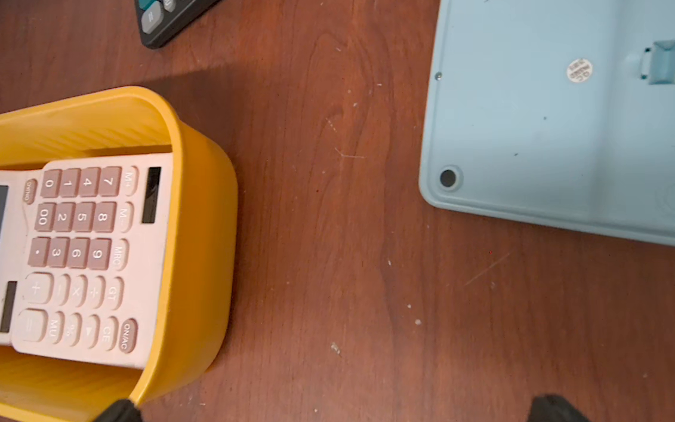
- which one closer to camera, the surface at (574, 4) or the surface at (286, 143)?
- The surface at (574, 4).
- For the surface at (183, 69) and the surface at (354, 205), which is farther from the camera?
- The surface at (183, 69).
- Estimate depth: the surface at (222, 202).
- ~224 mm.
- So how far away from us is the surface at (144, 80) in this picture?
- ~308 mm.
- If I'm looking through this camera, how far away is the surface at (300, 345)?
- ~222 mm.
